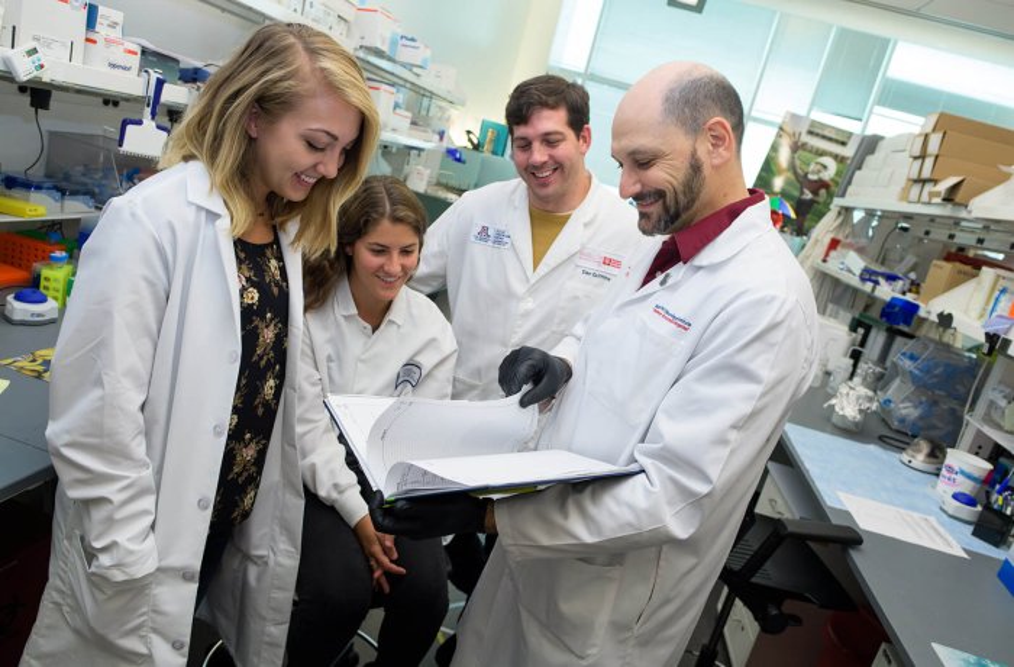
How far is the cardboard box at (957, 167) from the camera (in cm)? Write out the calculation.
Opposite edges: (908, 171), (1007, 173)
Physical size ≈ 39.2 cm
Size in the image = √((1007 - 908)² + (173 - 171)²) = 99 px
Focal length ≈ 660 px
Distance = focal length × physical size / size in the image = 660 × 39.2 / 99 = 261.3 cm
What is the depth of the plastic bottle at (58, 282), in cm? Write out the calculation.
Opposite edges: (63, 250), (51, 299)
Physical size ≈ 13.9 cm
Size in the image = √((63 - 51)² + (299 - 250)²) = 50 px
Distance = focal length × physical size / size in the image = 660 × 13.9 / 50 = 183.5 cm
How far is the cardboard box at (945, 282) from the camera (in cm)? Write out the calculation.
Opposite edges: (919, 300), (976, 269)
Physical size ≈ 26.0 cm
Size in the image = √((976 - 919)² + (300 - 269)²) = 65 px
Distance = focal length × physical size / size in the image = 660 × 26.0 / 65 = 264.0 cm
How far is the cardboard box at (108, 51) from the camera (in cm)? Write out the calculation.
Opposite edges: (84, 48), (140, 58)
Physical size ≈ 14.8 cm
Size in the image = √((140 - 84)² + (58 - 48)²) = 57 px
Distance = focal length × physical size / size in the image = 660 × 14.8 / 57 = 171.4 cm
